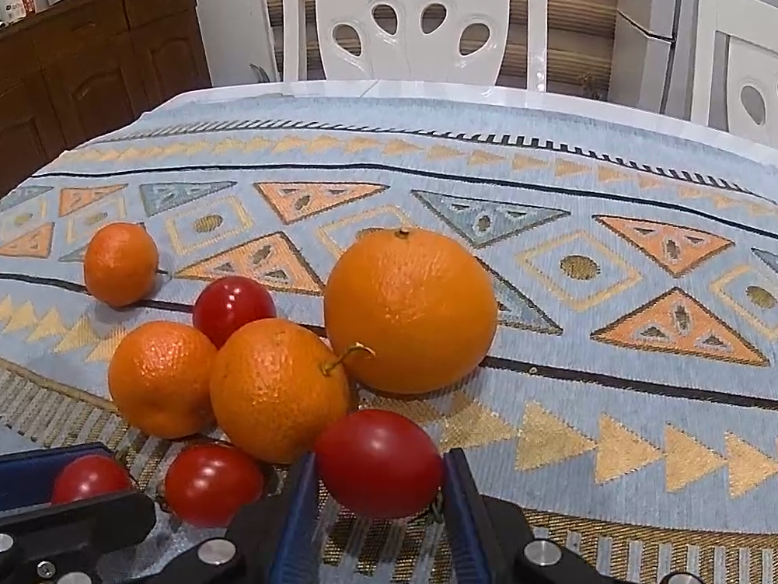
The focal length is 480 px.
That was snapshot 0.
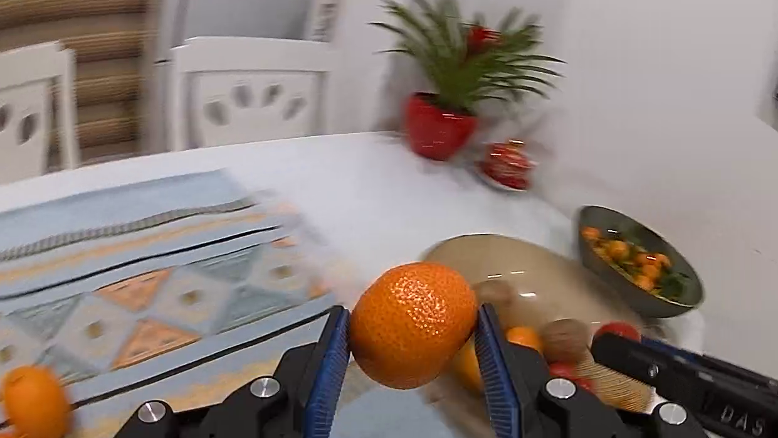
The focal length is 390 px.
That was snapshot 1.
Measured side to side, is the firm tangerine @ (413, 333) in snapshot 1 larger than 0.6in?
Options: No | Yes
Yes

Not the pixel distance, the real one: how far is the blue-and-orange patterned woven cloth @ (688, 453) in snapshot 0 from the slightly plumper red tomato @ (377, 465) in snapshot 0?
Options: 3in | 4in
4in

